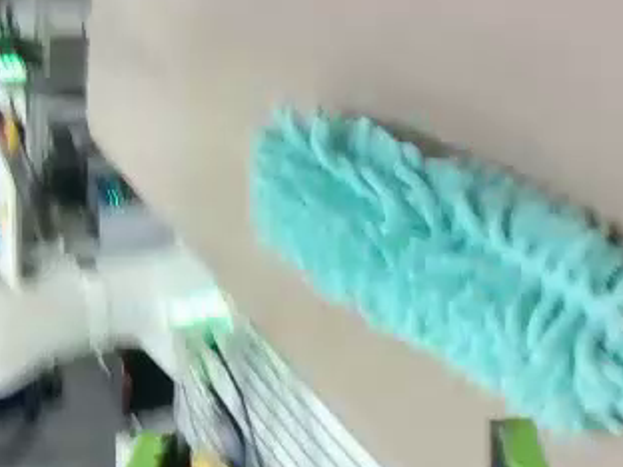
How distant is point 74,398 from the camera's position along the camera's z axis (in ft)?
14.317

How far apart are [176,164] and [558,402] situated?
53.0 cm

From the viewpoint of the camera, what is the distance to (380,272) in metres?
0.394

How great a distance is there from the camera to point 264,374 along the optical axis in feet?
3.007

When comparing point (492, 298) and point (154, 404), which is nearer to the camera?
point (492, 298)

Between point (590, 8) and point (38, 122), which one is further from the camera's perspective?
point (38, 122)

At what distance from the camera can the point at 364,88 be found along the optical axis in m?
0.462

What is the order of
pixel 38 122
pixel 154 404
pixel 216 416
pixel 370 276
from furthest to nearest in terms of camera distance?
pixel 154 404 → pixel 38 122 → pixel 216 416 → pixel 370 276

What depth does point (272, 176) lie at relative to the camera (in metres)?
0.458

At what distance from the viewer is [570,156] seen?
0.326 m

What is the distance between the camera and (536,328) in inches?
12.33

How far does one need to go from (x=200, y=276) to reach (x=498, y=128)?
2.209ft

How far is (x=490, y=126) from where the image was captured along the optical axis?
0.370 m

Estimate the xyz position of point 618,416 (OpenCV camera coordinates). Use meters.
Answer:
(0.137, 0.081, 0.298)

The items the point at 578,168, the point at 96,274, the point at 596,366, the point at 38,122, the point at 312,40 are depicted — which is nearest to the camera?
the point at 596,366

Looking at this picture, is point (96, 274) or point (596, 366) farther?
point (96, 274)

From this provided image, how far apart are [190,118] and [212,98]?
55mm

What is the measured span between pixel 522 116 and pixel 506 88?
0.70 inches

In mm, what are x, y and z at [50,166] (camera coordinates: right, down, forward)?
(-940, -244, 2499)

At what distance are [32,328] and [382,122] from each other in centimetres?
59.6

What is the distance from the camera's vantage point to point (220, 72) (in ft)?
2.119

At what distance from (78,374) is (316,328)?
4.330 metres

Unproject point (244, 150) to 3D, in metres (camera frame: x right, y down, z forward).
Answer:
(-0.057, -0.070, 0.612)
